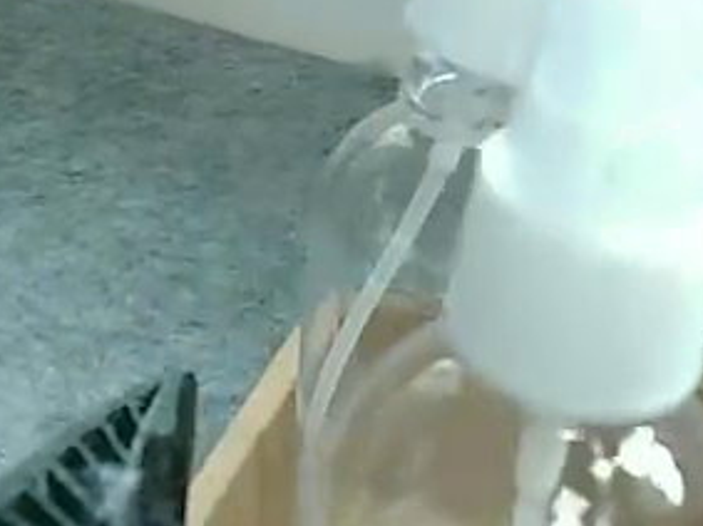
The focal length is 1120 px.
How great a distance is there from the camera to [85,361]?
0.252 metres

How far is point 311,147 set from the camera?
347mm

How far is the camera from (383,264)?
15.3cm

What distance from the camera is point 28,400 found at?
240 mm

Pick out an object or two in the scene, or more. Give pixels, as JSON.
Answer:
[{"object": "bottle", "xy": [582, 415]}]

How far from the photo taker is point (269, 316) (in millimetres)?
272

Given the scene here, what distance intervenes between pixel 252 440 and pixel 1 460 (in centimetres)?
7.4

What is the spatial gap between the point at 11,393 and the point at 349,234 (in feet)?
0.374

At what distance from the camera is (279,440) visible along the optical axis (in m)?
0.187

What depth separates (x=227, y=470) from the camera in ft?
0.559

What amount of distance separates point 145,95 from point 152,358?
5.49 inches

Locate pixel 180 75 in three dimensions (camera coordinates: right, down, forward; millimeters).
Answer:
(-60, -65, 384)

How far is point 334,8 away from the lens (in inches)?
15.86

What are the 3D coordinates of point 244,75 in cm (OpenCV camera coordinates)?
(-3.7, -6.6, 38.8)

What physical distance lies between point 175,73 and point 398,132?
0.817ft
